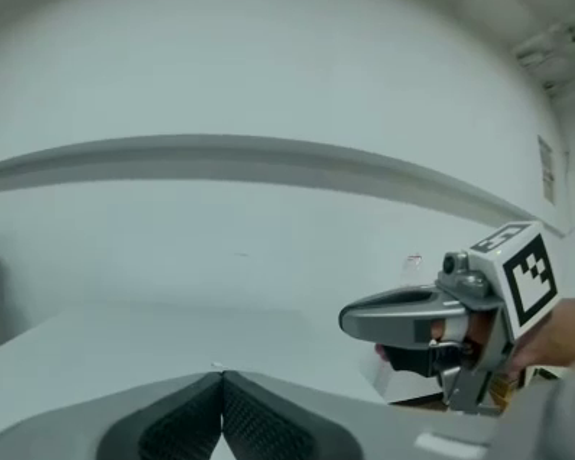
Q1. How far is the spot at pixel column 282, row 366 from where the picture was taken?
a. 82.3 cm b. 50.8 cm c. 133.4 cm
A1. b

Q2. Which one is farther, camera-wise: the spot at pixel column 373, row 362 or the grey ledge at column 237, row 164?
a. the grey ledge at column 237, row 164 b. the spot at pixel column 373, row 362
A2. b

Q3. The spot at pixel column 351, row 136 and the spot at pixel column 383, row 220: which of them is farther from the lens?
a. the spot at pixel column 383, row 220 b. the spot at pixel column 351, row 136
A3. a

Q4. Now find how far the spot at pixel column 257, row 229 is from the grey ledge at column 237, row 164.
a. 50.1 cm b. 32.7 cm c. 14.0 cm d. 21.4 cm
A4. b

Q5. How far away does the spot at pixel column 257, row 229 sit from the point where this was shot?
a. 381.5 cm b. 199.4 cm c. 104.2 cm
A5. c

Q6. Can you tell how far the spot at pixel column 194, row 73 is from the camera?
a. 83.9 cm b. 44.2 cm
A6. a

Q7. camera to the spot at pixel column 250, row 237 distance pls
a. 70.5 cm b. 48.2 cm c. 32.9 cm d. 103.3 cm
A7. d

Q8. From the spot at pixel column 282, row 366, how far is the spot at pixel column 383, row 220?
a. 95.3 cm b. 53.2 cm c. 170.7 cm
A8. a

